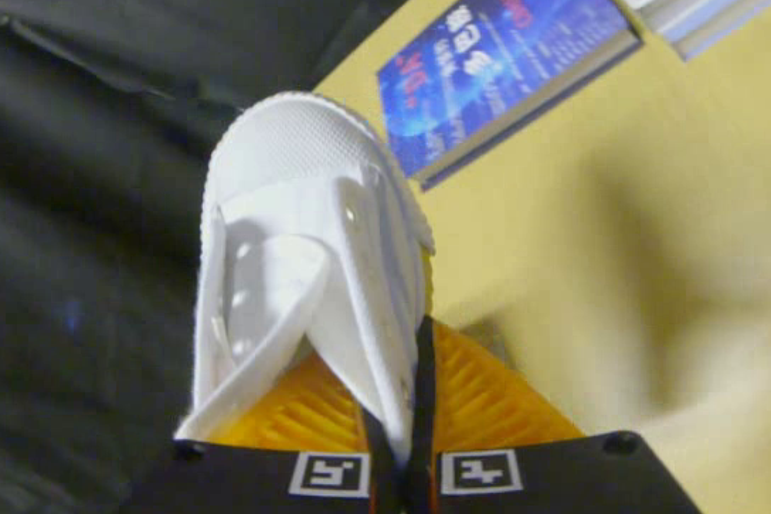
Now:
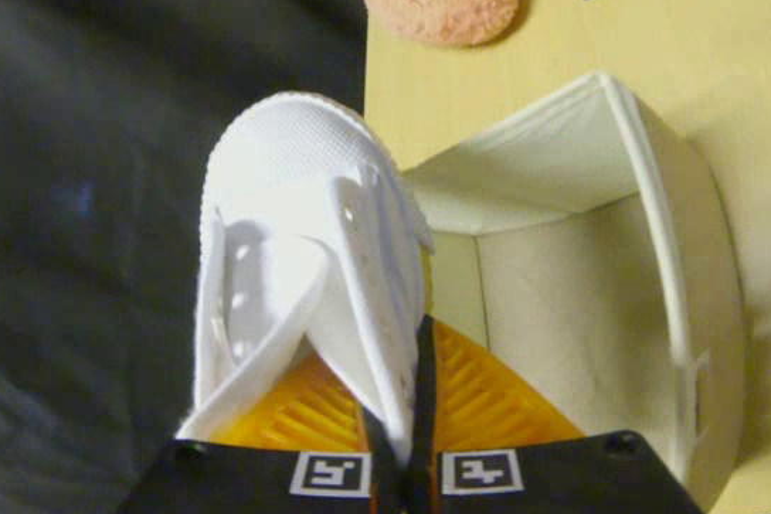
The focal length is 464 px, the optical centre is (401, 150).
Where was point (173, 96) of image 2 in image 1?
[128, 268]
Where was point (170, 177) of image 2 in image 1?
[135, 329]
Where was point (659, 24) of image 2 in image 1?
[474, 216]
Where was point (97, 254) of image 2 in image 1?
[88, 393]
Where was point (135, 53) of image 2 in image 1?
[92, 232]
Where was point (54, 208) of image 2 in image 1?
[49, 359]
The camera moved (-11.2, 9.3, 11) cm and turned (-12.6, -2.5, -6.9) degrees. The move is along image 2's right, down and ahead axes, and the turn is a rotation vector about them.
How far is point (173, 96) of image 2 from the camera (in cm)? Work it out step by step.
In image 1: (128, 268)
Lens distortion: too large to triangulate
Estimated depth: about 51.2 cm
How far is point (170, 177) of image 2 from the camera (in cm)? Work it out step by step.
In image 1: (135, 329)
Lens distortion: too large to triangulate
Estimated depth: about 49.0 cm
